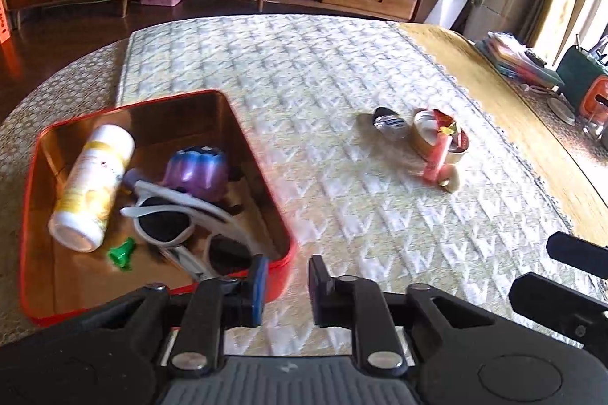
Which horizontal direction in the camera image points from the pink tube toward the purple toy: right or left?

Left.

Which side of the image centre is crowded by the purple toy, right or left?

Left.

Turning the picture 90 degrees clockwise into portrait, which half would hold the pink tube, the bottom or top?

Bottom.

